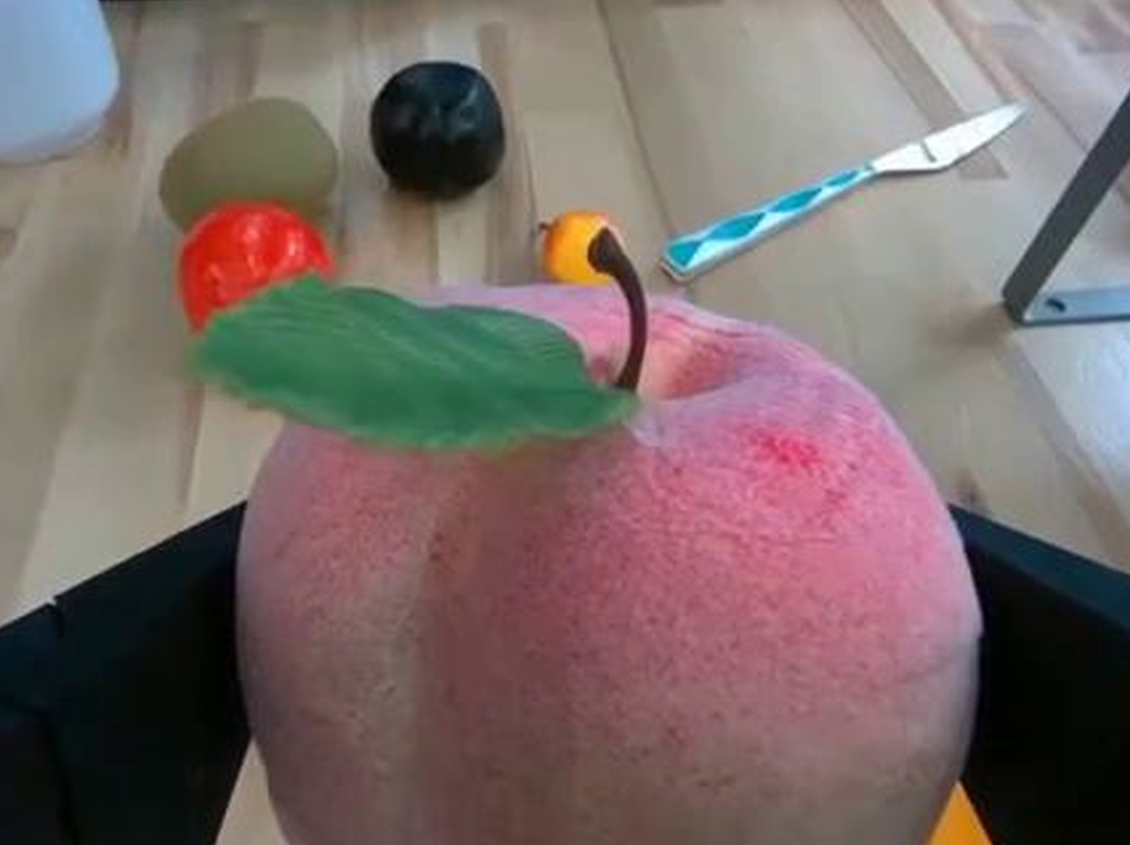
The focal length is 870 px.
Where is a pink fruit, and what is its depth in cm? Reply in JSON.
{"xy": [604, 583], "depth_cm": 6.7}
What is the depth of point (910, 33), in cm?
47.5
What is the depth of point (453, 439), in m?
0.072
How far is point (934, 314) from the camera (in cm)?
33.9
